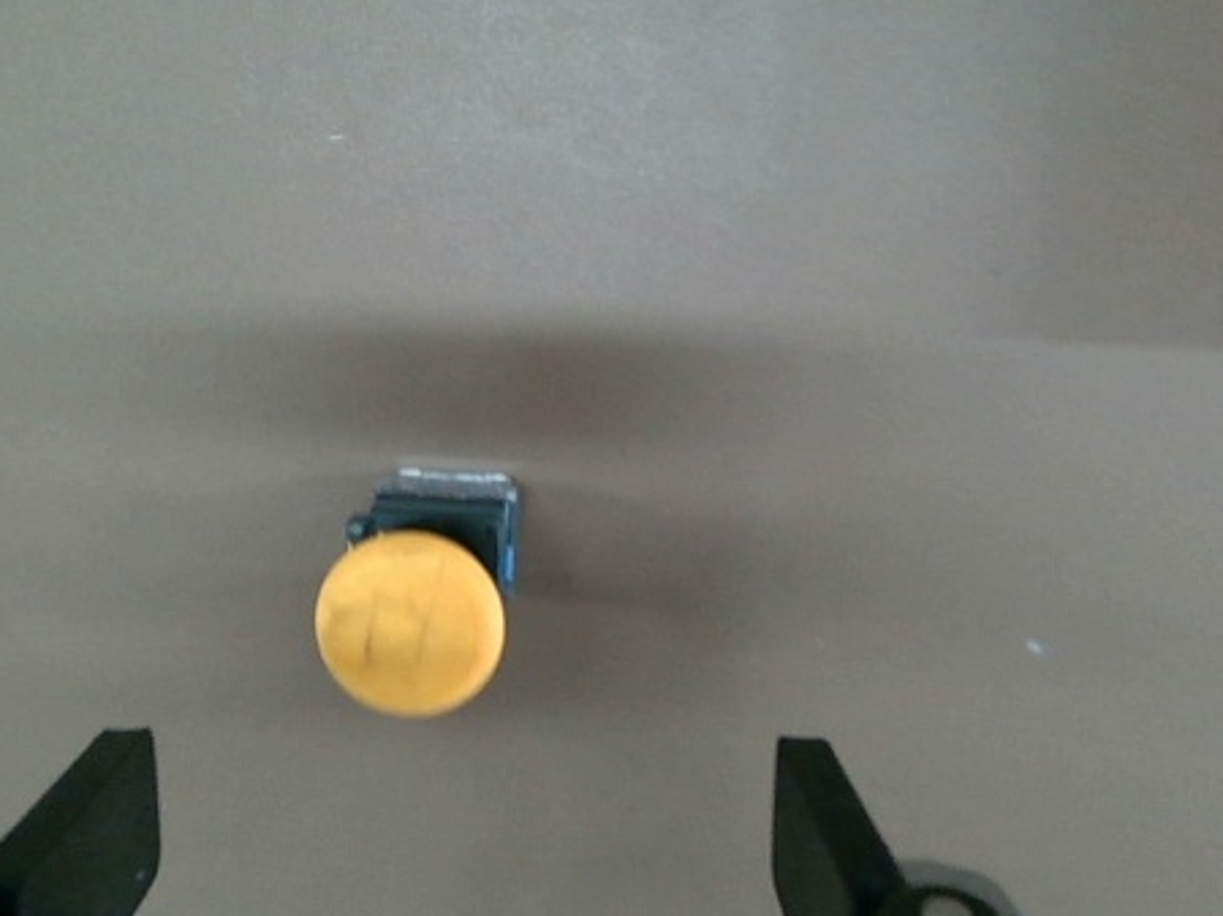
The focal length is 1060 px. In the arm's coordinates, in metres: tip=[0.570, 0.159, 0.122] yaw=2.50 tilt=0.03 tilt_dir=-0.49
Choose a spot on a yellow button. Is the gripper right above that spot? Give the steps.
Yellow button: at (409, 610)
Spot straight below the gripper: (496, 641)
Offset right in the picture ~ -0.018 m
Offset up in the picture ~ 0.007 m
Picture right, in the arm's axes = (cos(yaw), sin(yaw)) = (cos(2.50), sin(2.50)) = (-0.801, 0.598)
Picture up, in the arm's axes = (-sin(yaw), cos(yaw)) = (-0.598, -0.801)
Move = offset right * picture right + offset up * picture up = -0.018 * (-0.801, 0.598) + 0.007 * (-0.598, -0.801) = (0.010, -0.016) m
Goal = tip + move = (0.570, 0.159) + (0.010, -0.016) = (0.580, 0.143) m
Length of the move = sqrt(0.010**2 + (-0.016)**2) = 0.019 m
Lined up (within 0.02 m)? 0.019 < 0.02, so yes
